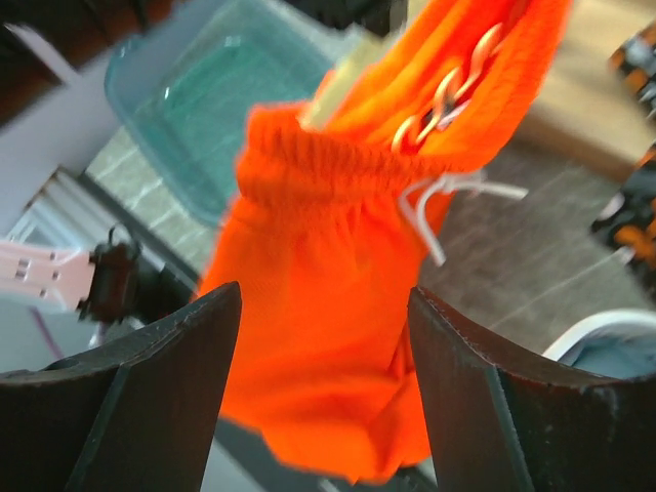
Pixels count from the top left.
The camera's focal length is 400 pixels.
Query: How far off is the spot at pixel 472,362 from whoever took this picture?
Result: About 7.8 cm from the camera.
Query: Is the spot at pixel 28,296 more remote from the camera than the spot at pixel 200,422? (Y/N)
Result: Y
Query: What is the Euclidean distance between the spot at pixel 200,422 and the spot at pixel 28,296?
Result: The distance is about 36.6 cm.
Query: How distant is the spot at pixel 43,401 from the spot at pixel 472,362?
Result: 7.0 cm
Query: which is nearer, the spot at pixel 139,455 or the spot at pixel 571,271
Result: I'd say the spot at pixel 139,455.
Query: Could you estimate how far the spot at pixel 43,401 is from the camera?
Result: Around 5.1 cm.
